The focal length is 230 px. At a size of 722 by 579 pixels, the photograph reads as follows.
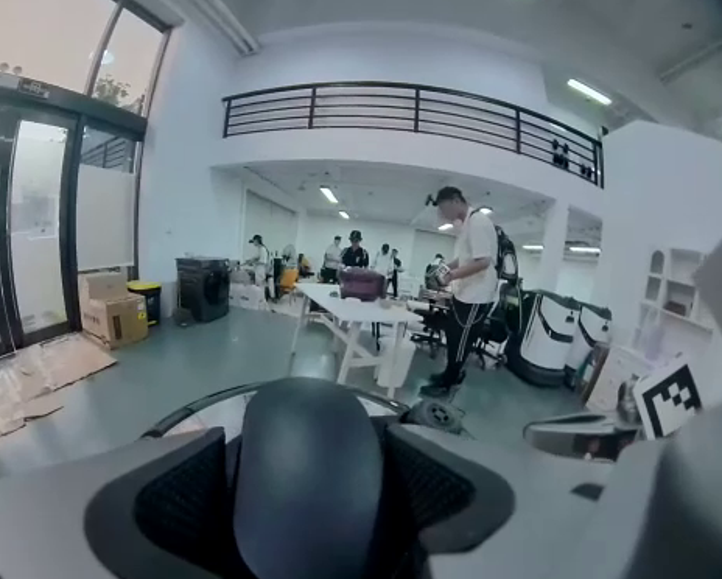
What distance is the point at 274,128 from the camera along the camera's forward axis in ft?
10.368

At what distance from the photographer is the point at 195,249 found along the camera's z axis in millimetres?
3139

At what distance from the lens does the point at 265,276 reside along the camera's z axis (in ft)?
13.557

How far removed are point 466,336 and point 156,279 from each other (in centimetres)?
370.4

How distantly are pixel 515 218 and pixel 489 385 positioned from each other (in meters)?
4.200

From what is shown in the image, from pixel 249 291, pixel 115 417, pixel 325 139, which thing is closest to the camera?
pixel 115 417

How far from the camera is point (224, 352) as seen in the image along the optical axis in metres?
1.991

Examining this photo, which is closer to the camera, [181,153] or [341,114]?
[181,153]

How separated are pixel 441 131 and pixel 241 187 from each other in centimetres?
363.6

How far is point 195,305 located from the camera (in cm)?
247.5

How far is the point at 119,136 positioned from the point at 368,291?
3488 millimetres

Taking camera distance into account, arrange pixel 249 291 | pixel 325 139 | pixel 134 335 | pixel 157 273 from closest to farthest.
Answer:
pixel 134 335 < pixel 157 273 < pixel 325 139 < pixel 249 291

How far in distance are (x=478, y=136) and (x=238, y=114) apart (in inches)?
145.23

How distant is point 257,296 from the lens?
3.679 meters

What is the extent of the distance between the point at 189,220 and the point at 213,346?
218.4 centimetres

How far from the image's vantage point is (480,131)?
3.041 meters

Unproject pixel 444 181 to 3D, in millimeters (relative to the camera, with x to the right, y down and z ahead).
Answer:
(1451, -1830, 3905)

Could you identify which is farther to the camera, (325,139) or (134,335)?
(325,139)

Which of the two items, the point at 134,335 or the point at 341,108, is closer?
the point at 134,335

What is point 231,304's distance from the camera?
3540 millimetres

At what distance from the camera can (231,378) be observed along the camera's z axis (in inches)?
62.89

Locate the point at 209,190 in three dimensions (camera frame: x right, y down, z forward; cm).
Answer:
(-240.8, -172.2, 324.1)

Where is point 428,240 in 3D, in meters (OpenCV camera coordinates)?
(1.918, -1.383, 6.714)
